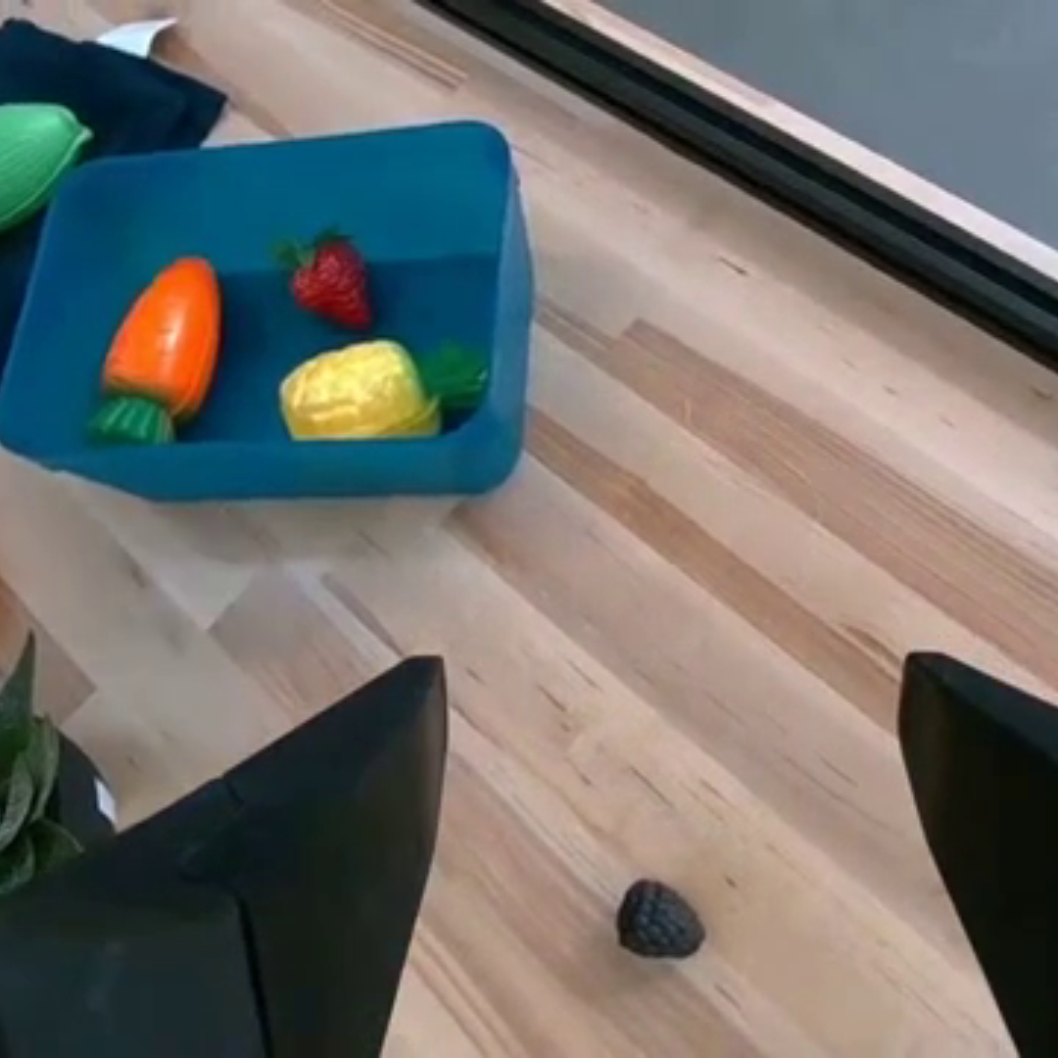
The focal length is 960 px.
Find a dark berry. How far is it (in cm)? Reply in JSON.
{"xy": [656, 924], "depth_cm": 28.9}
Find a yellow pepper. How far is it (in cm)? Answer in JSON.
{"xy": [357, 386], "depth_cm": 33.6}
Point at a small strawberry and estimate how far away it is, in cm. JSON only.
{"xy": [330, 268], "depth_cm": 37.7}
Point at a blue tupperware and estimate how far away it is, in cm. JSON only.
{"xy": [409, 186], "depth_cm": 37.0}
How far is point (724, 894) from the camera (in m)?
0.31
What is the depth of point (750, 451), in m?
0.35
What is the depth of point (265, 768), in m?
0.08
